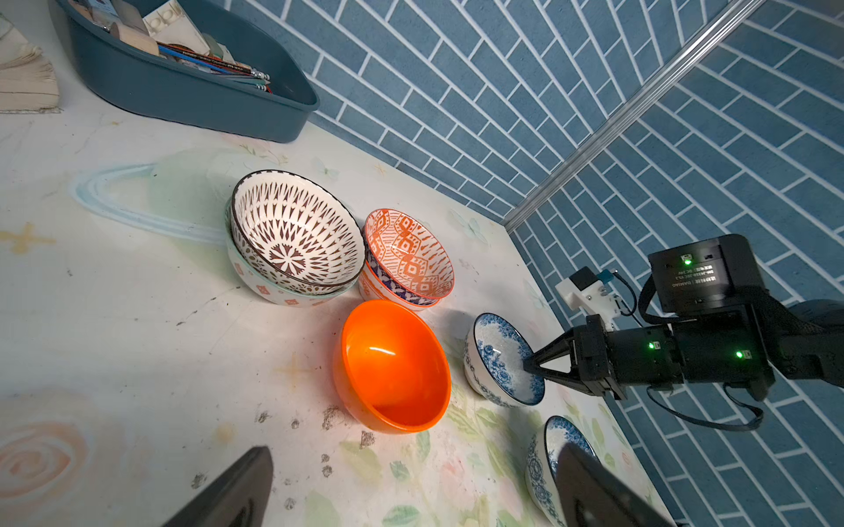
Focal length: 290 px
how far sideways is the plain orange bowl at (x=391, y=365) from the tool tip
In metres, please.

left: 0.021 metres

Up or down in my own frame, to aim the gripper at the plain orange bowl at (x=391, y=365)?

down

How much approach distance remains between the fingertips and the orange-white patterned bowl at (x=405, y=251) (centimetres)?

28.6 centimetres

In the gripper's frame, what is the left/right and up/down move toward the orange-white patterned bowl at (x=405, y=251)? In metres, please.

left: 0.009 metres; down: 0.048 metres

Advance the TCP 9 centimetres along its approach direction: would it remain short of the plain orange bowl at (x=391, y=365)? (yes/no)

yes

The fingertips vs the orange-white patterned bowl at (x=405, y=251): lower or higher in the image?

lower

